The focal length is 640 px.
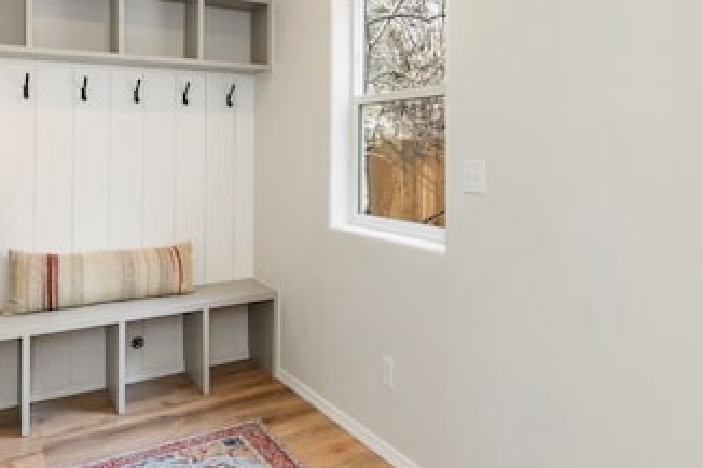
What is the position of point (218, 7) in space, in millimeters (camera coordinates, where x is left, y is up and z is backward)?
(762, 1328, -3683)

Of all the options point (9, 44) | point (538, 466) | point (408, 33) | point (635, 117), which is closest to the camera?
point (635, 117)

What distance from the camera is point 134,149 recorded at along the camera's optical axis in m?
3.60

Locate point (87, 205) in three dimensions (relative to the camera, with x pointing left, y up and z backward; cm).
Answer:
(137, 17, -353)

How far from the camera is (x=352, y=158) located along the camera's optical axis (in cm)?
306

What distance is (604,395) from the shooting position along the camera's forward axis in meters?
1.76

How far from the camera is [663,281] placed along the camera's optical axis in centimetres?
156

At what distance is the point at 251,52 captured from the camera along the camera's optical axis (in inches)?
150

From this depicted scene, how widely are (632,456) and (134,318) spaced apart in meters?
2.39

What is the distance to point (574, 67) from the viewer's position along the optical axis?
1.73 metres

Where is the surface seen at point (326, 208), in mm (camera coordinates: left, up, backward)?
(107, 136, -3089)

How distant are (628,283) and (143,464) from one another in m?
2.08

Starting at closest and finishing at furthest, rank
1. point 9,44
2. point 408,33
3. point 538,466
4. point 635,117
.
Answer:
point 635,117 → point 538,466 → point 408,33 → point 9,44

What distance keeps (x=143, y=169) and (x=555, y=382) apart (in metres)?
2.57

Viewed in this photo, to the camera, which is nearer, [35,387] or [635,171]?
[635,171]

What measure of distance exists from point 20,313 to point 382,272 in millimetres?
1814

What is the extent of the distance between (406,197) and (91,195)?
1.78 metres

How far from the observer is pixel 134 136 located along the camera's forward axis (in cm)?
359

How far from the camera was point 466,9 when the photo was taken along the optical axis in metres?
2.11

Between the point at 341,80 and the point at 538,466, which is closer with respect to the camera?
the point at 538,466

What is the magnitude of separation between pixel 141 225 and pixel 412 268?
1.81m

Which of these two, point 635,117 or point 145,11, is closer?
point 635,117

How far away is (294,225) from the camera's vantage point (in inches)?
135
